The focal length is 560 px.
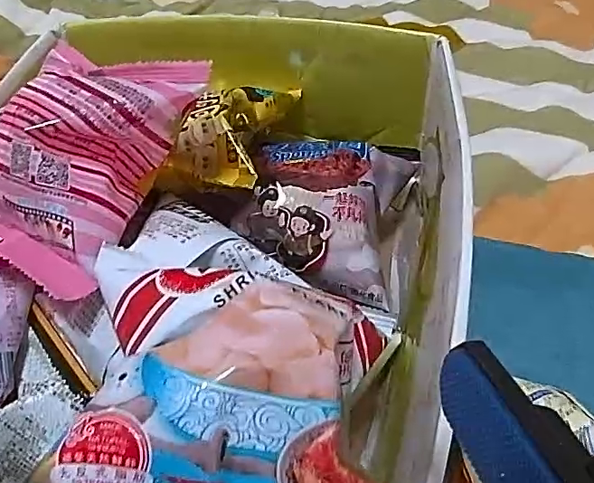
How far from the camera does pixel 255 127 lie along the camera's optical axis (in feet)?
0.944

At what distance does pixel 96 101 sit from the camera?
233mm

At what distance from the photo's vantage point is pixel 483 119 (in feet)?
2.191

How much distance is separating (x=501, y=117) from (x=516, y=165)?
0.280 feet

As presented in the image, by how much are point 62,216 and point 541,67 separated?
72.5 centimetres

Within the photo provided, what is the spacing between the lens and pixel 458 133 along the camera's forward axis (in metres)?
0.228

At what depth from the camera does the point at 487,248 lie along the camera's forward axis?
351 millimetres

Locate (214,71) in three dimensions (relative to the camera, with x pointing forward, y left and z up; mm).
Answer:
(323, 48, 102)

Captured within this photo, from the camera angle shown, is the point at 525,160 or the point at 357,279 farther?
the point at 525,160

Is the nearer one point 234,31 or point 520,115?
point 234,31

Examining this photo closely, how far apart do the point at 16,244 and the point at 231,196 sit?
10.5 centimetres

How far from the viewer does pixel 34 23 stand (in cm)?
84.4

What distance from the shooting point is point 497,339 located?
1.019ft

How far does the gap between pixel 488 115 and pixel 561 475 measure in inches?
25.97

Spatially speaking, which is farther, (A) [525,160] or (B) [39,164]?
(A) [525,160]

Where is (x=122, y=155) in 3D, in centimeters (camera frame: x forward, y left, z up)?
(23.8, 7.8, 3.8)

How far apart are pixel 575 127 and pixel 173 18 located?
1.868 feet

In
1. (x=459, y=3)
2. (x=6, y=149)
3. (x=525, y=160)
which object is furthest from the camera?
(x=459, y=3)

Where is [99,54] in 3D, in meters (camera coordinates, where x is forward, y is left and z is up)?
(0.322, 0.124, 0.118)

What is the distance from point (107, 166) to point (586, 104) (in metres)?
0.686

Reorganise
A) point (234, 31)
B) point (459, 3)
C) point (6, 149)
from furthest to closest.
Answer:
point (459, 3) > point (234, 31) > point (6, 149)

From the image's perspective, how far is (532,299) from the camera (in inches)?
12.82

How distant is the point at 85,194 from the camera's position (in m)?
0.230
